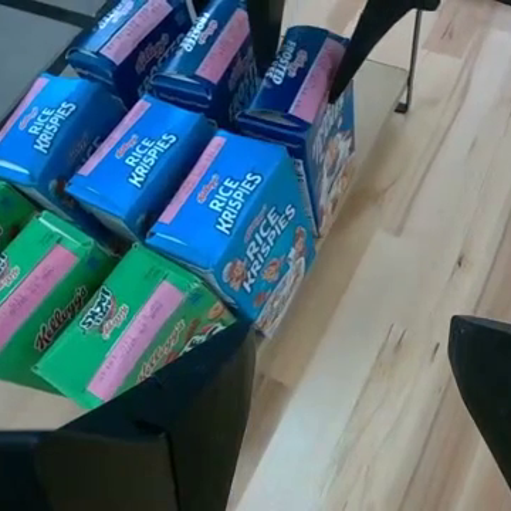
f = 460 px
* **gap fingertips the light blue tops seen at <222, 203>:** 12.6 cm.
